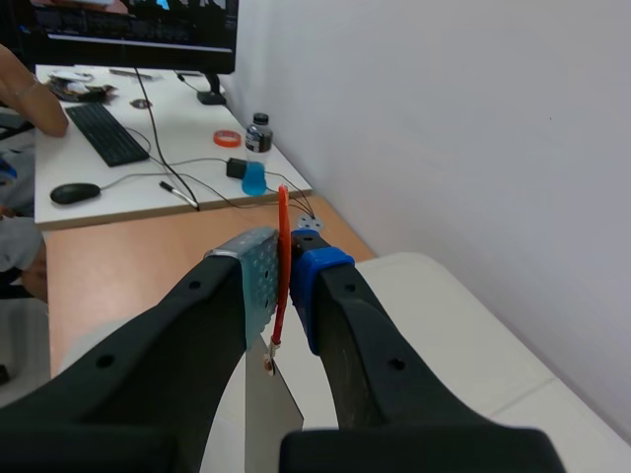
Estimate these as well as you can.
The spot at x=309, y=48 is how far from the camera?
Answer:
1070 millimetres.
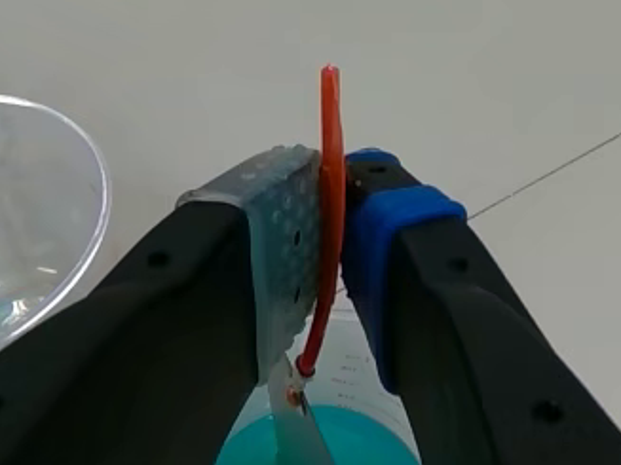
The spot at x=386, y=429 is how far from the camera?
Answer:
250 millimetres.
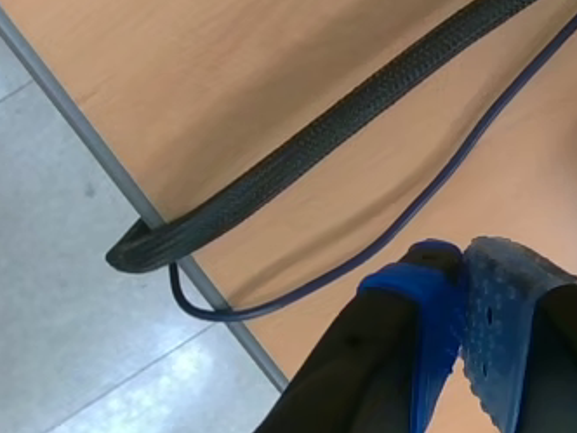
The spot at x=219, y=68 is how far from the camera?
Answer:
309 millimetres.
